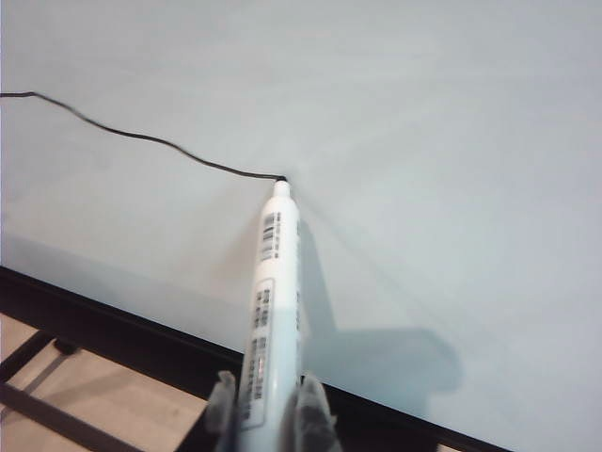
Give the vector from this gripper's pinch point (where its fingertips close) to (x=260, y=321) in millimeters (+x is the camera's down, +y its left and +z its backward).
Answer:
(-13, 3, -12)

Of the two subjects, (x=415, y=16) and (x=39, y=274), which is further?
(x=39, y=274)

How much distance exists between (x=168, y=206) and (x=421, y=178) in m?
0.145

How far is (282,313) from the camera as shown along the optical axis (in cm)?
10.9

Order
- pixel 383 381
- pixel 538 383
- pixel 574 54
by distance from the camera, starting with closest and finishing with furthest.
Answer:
pixel 574 54 → pixel 538 383 → pixel 383 381

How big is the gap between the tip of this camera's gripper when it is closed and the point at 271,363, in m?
0.006

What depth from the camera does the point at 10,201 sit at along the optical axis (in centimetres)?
32.6

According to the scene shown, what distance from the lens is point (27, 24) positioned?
0.667 ft

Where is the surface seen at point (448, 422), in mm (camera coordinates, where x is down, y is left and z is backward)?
(113, -81, -247)

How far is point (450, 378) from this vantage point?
223 mm

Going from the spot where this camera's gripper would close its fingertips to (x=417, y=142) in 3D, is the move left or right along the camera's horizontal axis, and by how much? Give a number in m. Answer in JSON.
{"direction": "right", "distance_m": 0.048}

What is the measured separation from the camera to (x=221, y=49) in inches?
6.49

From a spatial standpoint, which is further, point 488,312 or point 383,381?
point 383,381

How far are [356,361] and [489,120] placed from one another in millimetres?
161

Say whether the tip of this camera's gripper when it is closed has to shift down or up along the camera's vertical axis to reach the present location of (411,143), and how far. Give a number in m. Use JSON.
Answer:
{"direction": "up", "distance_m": 0.066}

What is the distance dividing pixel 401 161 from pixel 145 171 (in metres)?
0.141

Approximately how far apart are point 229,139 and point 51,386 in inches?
50.14

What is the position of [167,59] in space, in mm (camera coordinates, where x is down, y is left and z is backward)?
(-69, 58, -179)

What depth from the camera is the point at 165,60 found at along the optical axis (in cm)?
18.0

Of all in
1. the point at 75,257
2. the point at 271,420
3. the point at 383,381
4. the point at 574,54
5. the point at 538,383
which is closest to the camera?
the point at 271,420

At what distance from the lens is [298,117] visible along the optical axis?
168 mm

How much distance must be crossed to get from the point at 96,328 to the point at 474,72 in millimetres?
338

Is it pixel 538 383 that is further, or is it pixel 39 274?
pixel 39 274

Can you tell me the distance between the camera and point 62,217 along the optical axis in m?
0.304

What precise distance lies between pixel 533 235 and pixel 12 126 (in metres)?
0.291

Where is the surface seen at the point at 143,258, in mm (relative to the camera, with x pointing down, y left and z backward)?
(23, 109, -287)

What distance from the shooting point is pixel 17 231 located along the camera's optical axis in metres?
0.351
